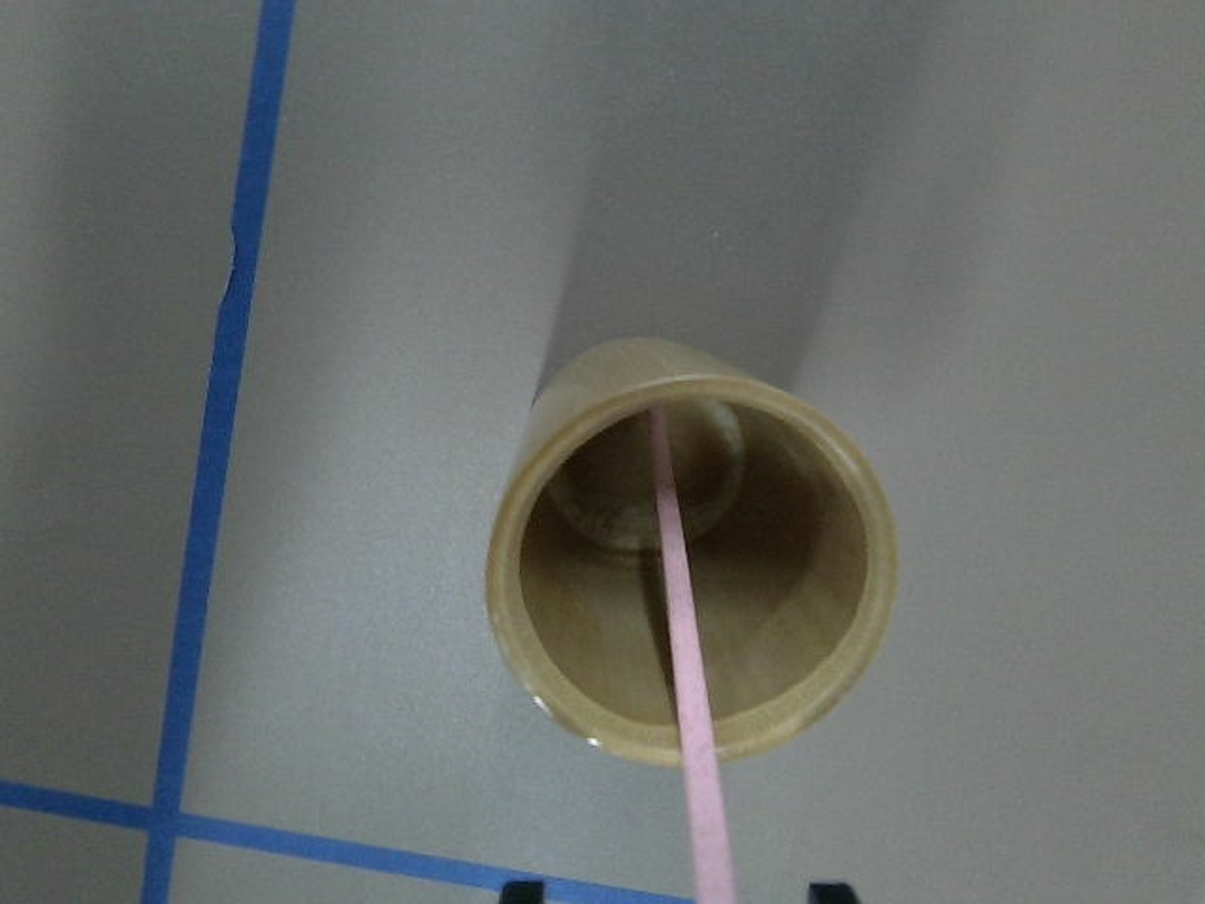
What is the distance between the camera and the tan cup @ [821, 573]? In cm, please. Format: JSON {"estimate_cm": 20.9}
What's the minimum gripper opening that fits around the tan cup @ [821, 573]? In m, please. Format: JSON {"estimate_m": 0.085}
